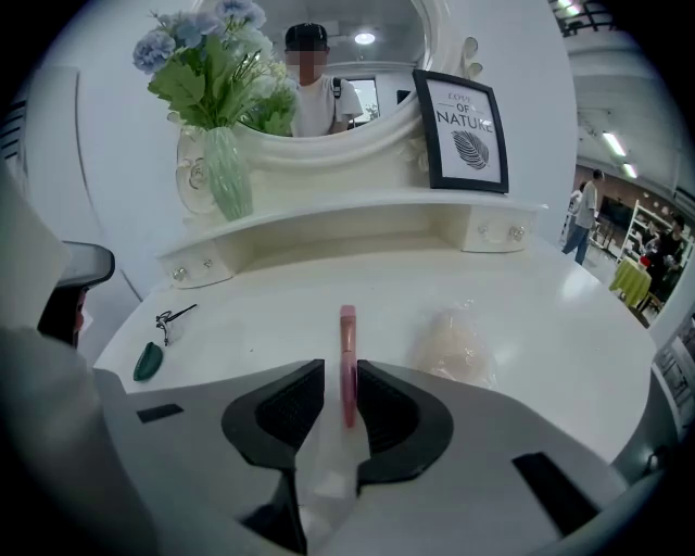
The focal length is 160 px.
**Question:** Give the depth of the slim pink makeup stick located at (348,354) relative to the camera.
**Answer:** 11.7 centimetres

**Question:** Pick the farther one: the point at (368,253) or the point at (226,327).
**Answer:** The point at (368,253)

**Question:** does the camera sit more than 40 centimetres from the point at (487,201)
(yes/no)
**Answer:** No

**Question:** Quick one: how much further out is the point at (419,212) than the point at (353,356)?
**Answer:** 17.3 centimetres

